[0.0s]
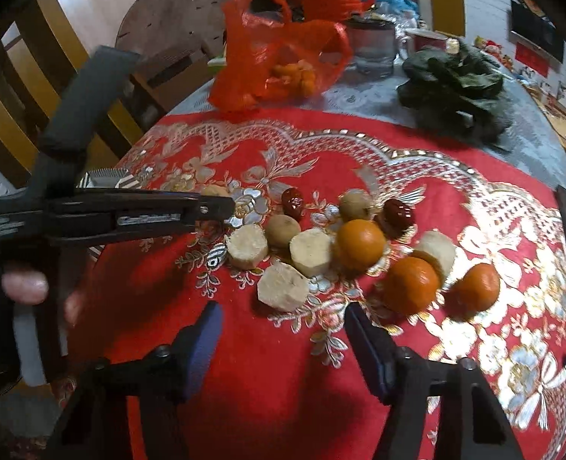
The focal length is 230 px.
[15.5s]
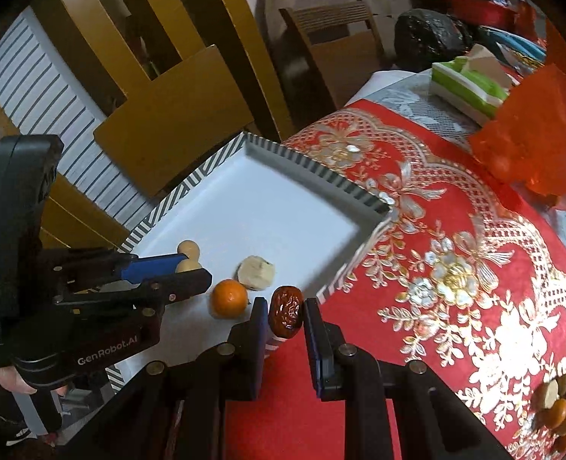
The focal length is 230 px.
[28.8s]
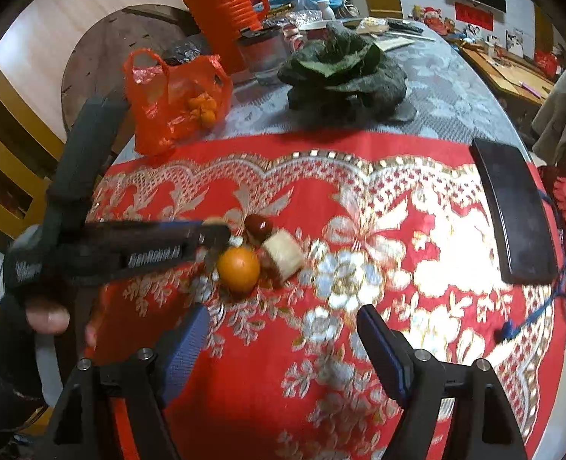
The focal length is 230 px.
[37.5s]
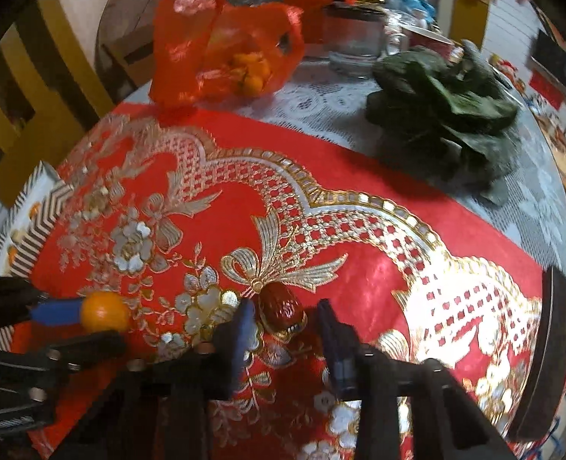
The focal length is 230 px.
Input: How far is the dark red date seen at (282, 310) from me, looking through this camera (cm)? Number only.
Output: 11.5
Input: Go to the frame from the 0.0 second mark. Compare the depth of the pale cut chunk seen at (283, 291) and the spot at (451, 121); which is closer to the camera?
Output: pale cut chunk seen at (283, 291)
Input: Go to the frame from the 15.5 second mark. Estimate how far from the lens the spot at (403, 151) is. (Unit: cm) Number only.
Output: 25.5
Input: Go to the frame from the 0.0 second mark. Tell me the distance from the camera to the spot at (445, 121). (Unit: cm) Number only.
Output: 20.6
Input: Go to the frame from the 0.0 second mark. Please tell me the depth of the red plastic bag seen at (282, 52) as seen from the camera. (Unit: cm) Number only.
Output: 34.0
